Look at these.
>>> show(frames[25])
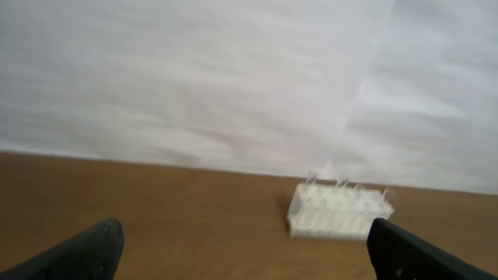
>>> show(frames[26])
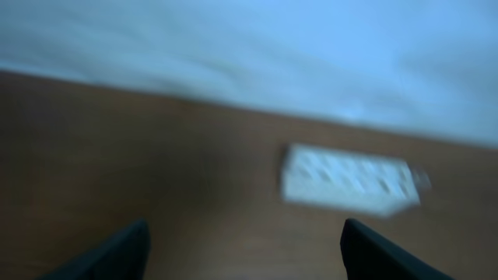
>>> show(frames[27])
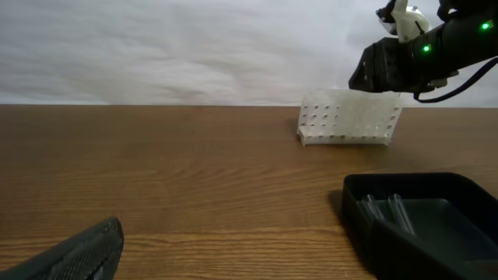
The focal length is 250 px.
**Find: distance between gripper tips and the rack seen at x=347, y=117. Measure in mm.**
Roughly 424 mm.

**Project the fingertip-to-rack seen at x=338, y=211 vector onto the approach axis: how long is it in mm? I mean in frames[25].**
298 mm along the approach axis.

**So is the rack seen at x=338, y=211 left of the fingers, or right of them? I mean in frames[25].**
My answer: right.

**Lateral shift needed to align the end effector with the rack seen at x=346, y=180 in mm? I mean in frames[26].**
Just about 136 mm right.

